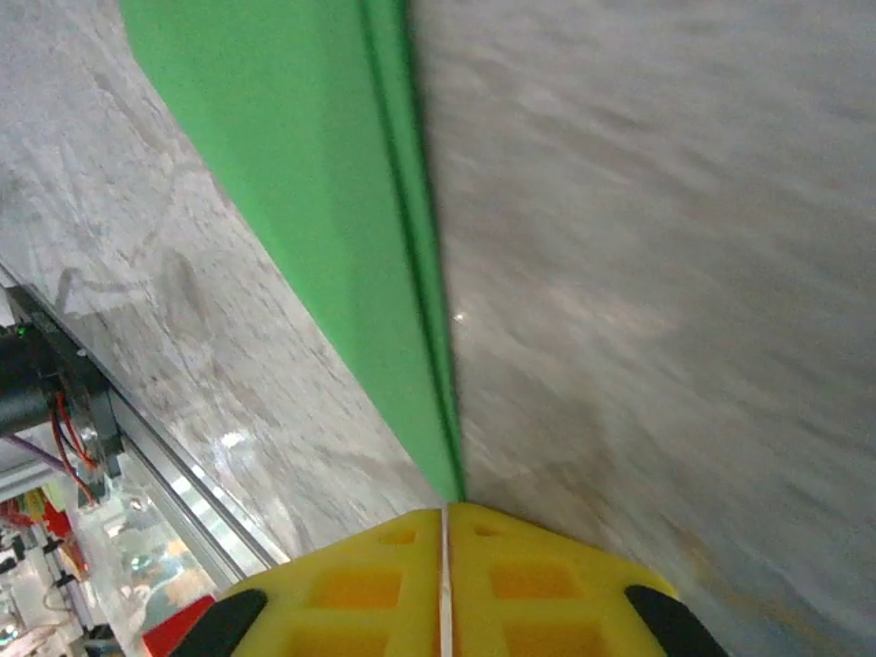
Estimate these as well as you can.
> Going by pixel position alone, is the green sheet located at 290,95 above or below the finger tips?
above
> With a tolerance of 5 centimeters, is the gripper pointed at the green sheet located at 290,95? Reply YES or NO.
NO
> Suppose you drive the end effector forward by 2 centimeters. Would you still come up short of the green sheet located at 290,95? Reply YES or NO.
YES
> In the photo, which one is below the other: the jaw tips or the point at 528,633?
the point at 528,633
